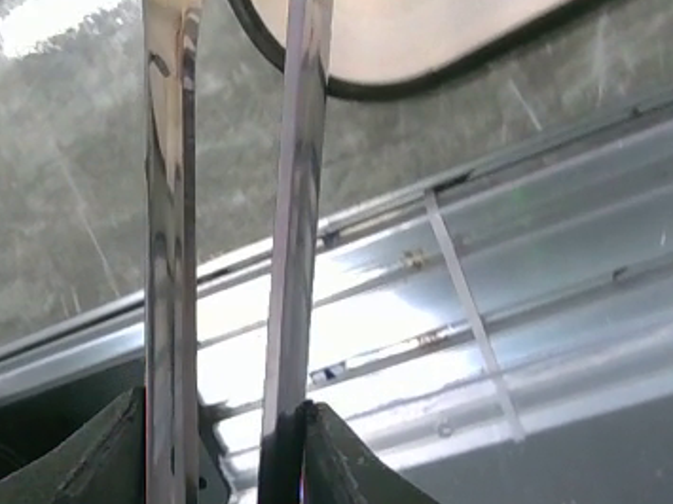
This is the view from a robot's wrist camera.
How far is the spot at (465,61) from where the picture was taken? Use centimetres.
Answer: 22.2
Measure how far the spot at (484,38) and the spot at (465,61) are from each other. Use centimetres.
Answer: 1.1
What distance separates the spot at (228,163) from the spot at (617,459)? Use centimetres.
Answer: 17.2
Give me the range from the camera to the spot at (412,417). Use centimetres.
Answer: 27.1
